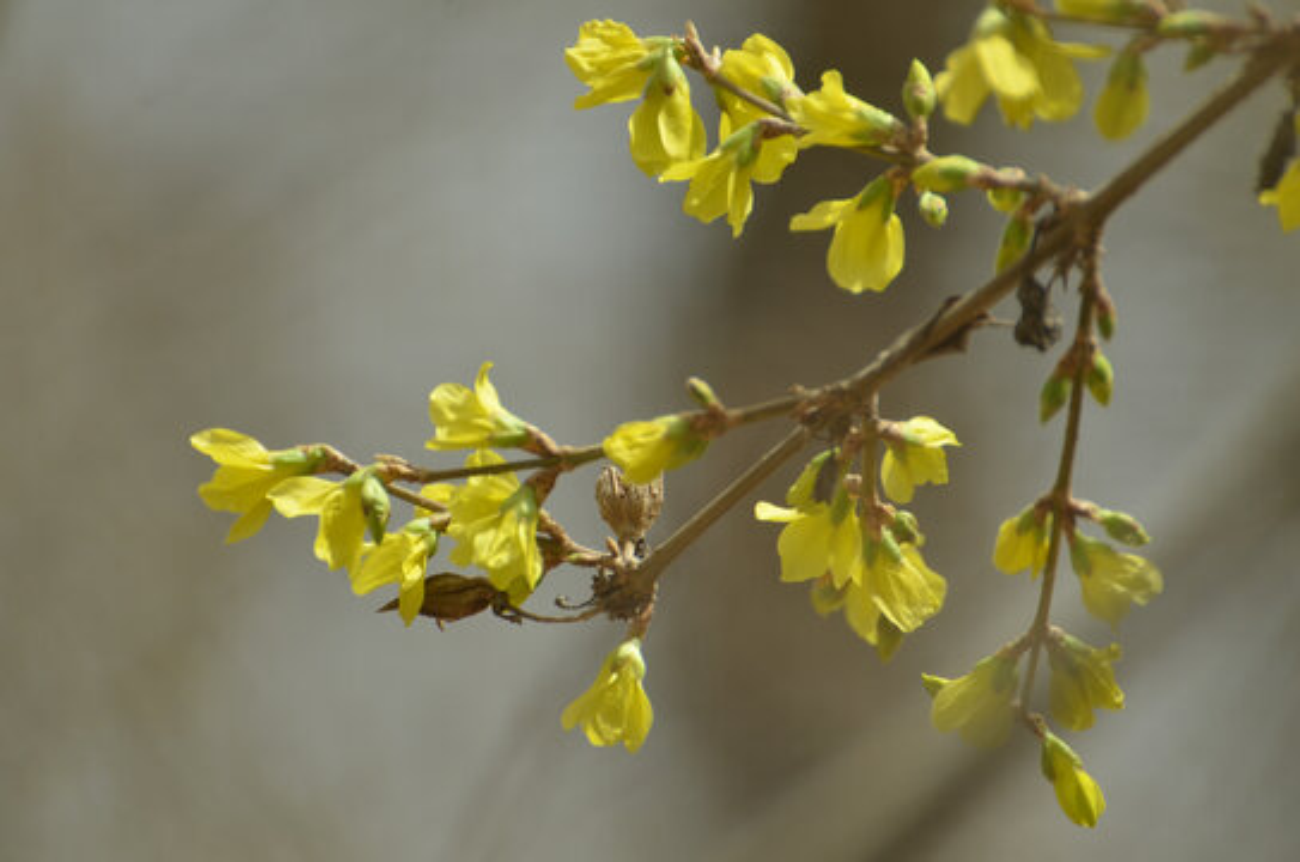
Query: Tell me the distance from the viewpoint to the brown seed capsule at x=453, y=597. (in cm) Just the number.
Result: 26.4
